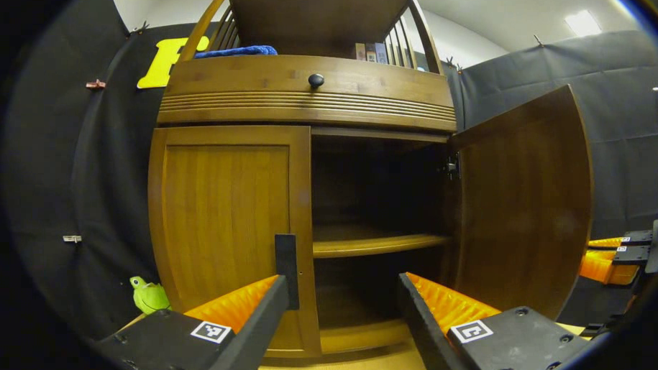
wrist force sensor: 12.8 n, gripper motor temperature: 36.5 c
In three-dimensional space, how far apart are the wooden shoe cabinet near (307,103) and the blue cloth near (239,51) (inches)? No need to be exact. Digits only.
Answer:
9
How far off is the blue cloth near (239,51) from whoever took this picture (inches)? No need to be exact. Digits only.
Answer:
15
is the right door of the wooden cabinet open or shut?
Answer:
wide open
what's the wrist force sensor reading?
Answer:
the wrist force sensor reads 12.8 n.
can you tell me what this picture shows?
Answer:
a robot gripper with orange pads is in front of a brown wooden cabinet, with dark curtains around it and a green frog-like toy off to the left.
How far off is the surface at (380,182) from the shelf near (372,243) (inches)? No need to be exact. Digits only.
Answer:
14
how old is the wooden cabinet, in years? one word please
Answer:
unknown
